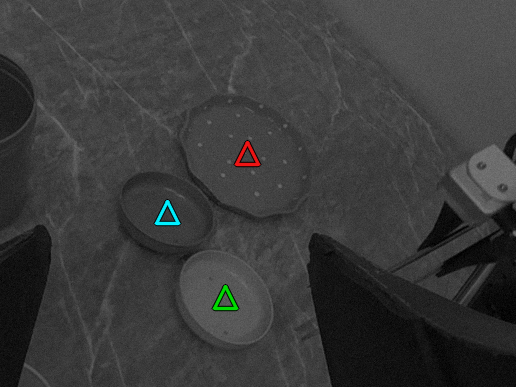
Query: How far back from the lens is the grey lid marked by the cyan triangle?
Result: Somewhere near 21.8 in.
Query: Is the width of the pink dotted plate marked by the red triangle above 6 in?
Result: yes
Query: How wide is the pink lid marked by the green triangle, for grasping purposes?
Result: It measures about 4.6 in.
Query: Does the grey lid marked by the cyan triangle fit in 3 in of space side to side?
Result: no
